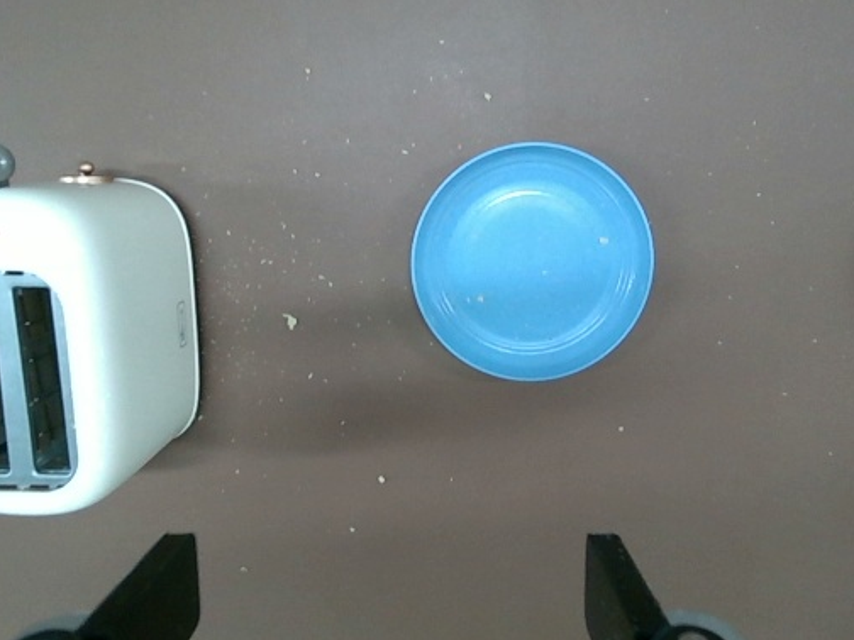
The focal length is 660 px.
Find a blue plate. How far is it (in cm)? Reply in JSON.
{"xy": [534, 239], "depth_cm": 55.2}
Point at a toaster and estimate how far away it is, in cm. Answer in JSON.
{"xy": [51, 307], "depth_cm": 43.1}
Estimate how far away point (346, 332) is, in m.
0.578
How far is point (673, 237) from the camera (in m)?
0.556
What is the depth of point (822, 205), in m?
0.547
